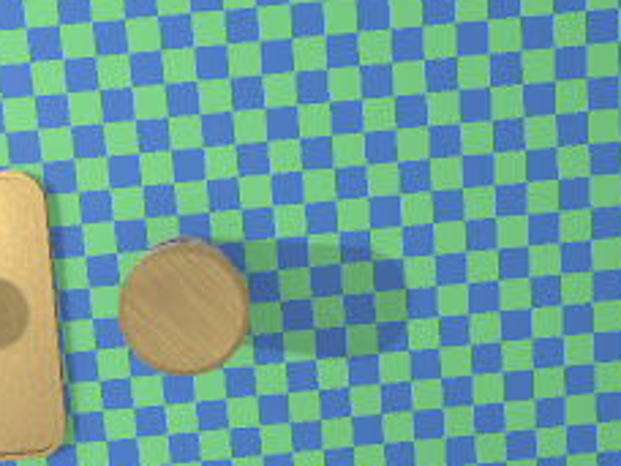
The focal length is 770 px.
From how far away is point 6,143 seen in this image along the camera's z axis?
1.545 ft

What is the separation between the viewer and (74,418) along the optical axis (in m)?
0.483

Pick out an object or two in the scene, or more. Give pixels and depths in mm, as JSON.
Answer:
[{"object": "can", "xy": [183, 306], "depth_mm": 371}]

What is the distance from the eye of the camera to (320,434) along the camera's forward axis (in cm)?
50.9

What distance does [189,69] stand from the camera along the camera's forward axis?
19.22 inches

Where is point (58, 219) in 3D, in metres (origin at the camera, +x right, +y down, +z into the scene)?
(-0.160, -0.009, 0.477)

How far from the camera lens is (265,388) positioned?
0.502 m

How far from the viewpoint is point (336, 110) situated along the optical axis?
0.504m

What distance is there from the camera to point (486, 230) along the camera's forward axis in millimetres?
522

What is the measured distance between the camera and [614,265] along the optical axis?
53.7 centimetres
